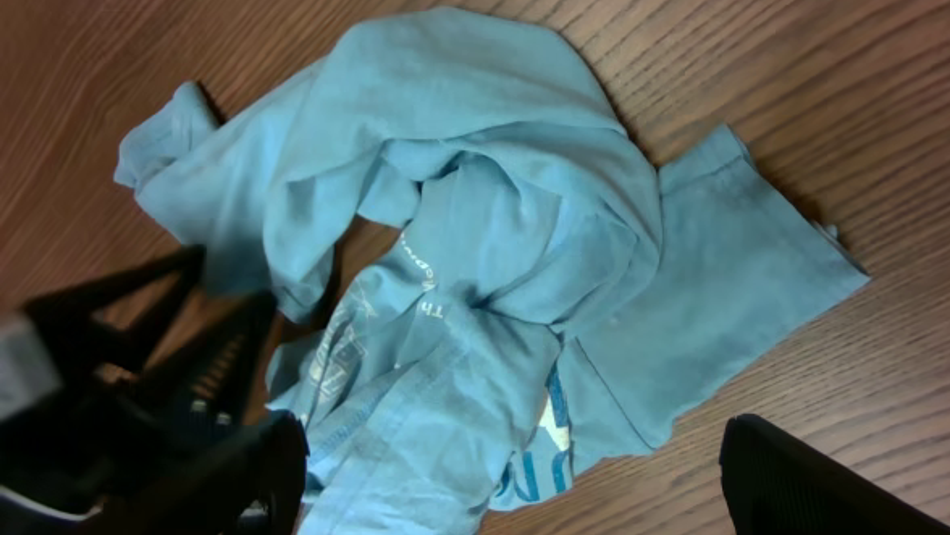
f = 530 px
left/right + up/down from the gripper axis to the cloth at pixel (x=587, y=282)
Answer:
1.3 inches to the right, 1.7 inches down
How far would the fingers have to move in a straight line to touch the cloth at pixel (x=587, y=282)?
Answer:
approx. 5.9 inches
